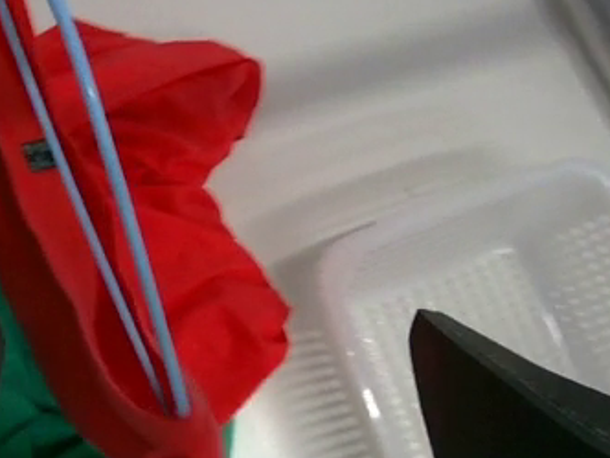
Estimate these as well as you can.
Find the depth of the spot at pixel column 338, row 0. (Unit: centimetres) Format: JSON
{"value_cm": 70.1}
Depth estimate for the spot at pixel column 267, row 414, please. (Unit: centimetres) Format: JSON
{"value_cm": 55.9}
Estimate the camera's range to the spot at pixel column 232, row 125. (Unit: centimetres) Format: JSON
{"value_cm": 58.4}
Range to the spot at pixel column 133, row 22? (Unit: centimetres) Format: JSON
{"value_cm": 63.0}
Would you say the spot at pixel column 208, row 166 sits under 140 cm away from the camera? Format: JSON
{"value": true}
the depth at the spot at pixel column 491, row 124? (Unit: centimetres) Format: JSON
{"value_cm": 70.8}
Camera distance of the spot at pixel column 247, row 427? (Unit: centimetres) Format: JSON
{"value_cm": 55.2}
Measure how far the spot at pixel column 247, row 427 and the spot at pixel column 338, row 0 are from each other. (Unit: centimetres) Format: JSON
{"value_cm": 40.6}
